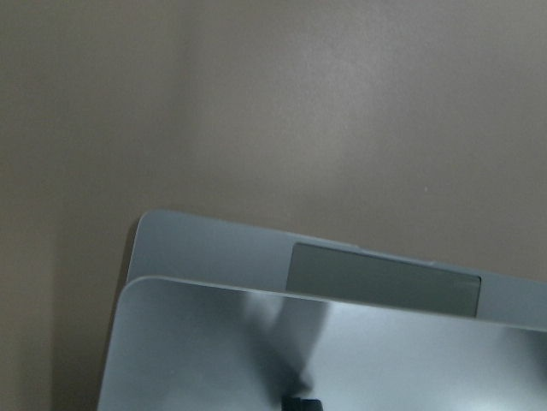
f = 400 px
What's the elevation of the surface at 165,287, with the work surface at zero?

46 mm

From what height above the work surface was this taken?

222 mm

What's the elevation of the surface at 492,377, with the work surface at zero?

55 mm

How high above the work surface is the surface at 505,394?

54 mm

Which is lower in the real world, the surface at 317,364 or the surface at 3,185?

The surface at 3,185

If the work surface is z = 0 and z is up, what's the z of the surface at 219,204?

0 mm

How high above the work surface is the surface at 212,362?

45 mm

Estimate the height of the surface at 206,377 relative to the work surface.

44 mm

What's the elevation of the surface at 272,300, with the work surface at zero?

51 mm

